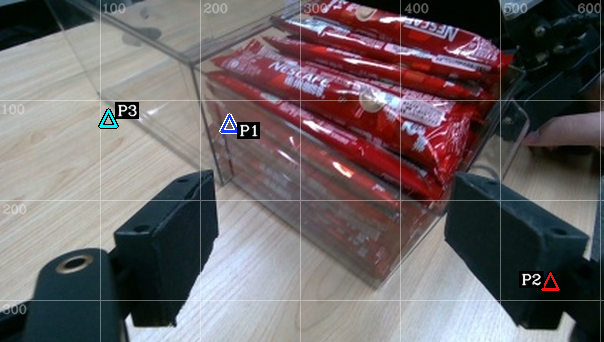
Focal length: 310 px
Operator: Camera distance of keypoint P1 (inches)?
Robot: 7.8
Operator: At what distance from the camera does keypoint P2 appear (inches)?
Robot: 2.5
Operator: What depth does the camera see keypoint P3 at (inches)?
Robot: 11.6
